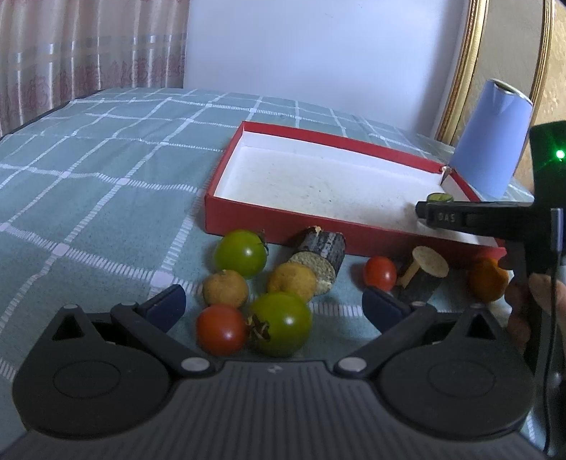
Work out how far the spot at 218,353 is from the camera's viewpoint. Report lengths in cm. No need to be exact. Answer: 12 cm
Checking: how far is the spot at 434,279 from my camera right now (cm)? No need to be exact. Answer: 16 cm
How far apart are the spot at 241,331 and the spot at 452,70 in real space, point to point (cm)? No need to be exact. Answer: 113 cm
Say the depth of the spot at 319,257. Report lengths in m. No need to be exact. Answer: 0.16 m
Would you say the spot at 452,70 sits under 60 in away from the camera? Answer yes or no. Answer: yes
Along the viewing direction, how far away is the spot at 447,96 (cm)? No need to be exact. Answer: 79 cm
